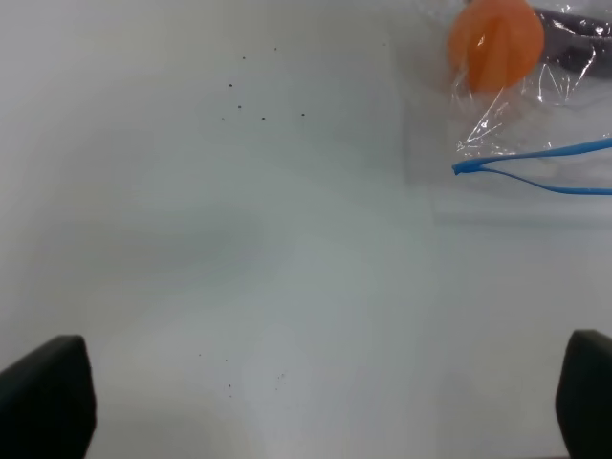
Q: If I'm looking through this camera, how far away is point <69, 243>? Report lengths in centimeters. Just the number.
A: 37.5
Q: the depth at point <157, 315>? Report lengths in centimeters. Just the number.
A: 36.8
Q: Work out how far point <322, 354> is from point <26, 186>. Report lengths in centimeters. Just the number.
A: 22.0
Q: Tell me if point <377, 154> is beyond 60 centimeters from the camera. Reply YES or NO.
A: NO
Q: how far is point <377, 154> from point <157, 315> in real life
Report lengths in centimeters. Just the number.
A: 17.9
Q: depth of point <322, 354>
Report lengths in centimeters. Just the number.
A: 36.7
